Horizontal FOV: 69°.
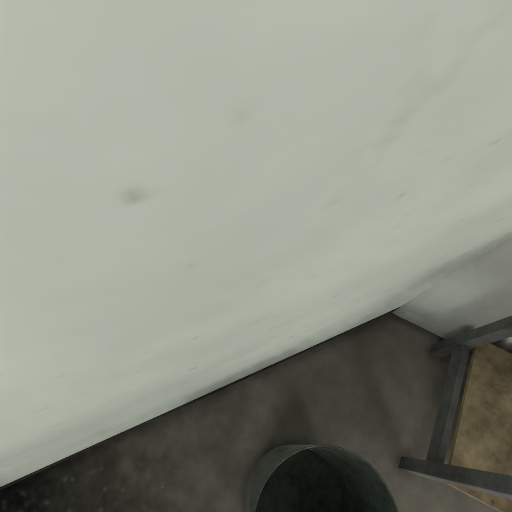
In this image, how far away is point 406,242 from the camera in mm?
496

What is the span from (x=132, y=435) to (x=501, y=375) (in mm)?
1335

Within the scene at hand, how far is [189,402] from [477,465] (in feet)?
3.17

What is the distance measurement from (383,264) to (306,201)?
1.174 feet

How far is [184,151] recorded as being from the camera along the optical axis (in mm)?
155

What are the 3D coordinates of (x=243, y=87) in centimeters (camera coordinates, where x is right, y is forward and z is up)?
(-0.5, 13.8, 6.2)

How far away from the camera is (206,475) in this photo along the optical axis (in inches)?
51.88

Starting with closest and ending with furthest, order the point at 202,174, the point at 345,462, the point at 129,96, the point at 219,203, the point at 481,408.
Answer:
the point at 129,96 < the point at 202,174 < the point at 219,203 < the point at 345,462 < the point at 481,408

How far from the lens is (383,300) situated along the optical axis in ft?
3.43

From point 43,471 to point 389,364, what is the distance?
4.394 feet

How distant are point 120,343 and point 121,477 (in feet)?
3.95

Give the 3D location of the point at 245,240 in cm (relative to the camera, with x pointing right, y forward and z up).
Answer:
(-0.7, 26.4, 1.1)

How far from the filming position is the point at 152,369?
21.05 inches

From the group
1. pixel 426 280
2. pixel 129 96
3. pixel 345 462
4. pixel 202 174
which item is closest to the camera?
pixel 129 96

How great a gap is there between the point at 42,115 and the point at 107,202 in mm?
53

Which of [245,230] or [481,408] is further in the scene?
[481,408]

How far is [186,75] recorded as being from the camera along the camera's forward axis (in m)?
0.12

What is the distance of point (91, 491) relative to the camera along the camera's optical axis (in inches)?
49.78

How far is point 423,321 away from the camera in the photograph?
1572 mm

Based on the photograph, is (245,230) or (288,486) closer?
(245,230)

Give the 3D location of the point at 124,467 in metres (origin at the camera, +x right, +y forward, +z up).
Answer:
(-0.459, 1.302, -0.739)

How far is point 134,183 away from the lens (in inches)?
6.30
